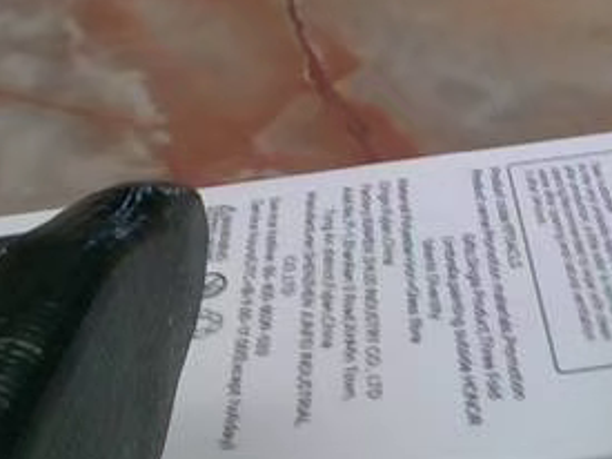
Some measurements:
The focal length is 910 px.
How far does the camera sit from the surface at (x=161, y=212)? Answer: 9.5cm
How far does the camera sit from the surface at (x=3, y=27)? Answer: 28.2cm
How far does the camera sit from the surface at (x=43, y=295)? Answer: 7.5cm
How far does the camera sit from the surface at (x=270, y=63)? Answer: 24.0cm
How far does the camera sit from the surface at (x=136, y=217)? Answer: 9.0cm
